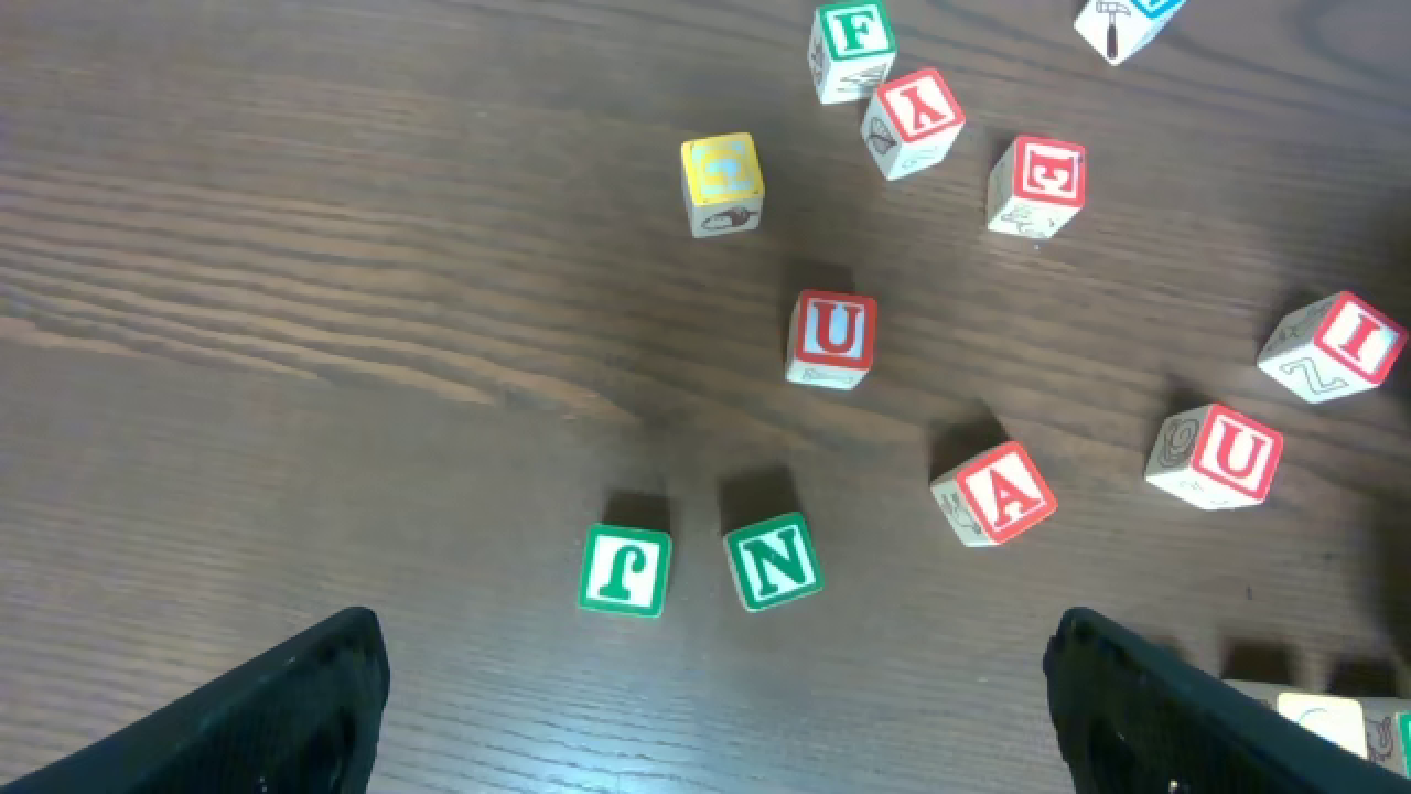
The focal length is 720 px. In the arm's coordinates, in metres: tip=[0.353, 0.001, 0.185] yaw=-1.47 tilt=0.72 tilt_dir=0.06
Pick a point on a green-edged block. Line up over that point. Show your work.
Green-edged block: at (777, 572)
Spot straight below the gripper: (686, 613)
Gap right in the picture ≈ 0.032 m
Gap up in the picture ≈ 0.016 m
Picture right, in the arm's axes = (cos(yaw), sin(yaw)) = (cos(-1.47), sin(-1.47)) = (0.101, -0.995)
Picture up, in the arm's axes = (-sin(yaw), cos(yaw)) = (0.995, 0.101)
Move = gap right * picture right + gap up * picture up = 0.032 * (0.101, -0.995) + 0.016 * (0.995, 0.101) = (0.019, -0.030) m
New position = tip + move = (0.353, 0.001) + (0.019, -0.030) = (0.372, -0.029) m
Length of the move = sqrt(0.019^2 + (-0.030)^2) = 0.036 m
Already lined up (within 0.02 m)? 0.036 >= 0.02, so no
